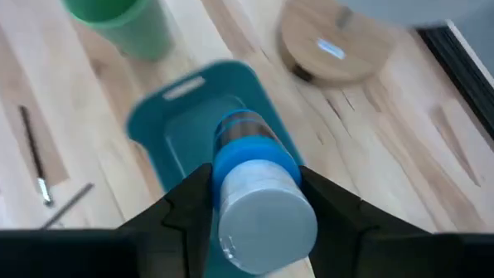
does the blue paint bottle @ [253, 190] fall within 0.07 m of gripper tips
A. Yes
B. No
A.
